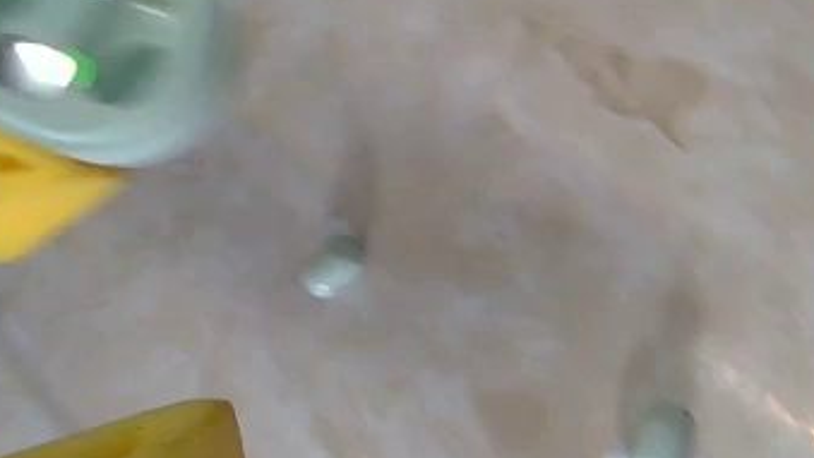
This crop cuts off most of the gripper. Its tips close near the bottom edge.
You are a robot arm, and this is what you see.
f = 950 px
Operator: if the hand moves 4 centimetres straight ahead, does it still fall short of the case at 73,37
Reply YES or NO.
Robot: YES
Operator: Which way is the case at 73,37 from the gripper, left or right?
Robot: left
